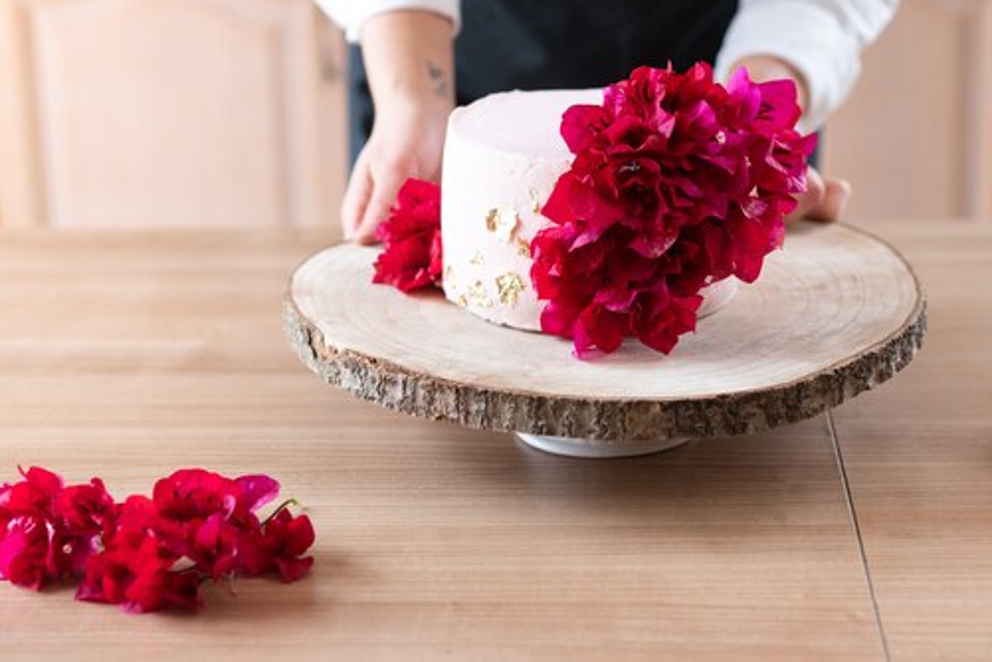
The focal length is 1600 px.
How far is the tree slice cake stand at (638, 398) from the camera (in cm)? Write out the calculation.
Opposite edges: (294, 350), (925, 321)
Physical size: about 35.3 cm
Size in the image = sqrt((925 - 294)^2 + (350 - 321)^2) = 632 px
Distance from the camera = focal length * physical size / size in the image = 1600 * 35.3 / 632 = 89.4 cm
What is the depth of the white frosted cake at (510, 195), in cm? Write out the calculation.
Opposite edges: (547, 90), (486, 321)
Physical size: about 14.0 cm
Size in the image = sqrt((547 - 486)^2 + (321 - 90)^2) = 239 px
Distance from the camera = focal length * physical size / size in the image = 1600 * 14.0 / 239 = 93.7 cm
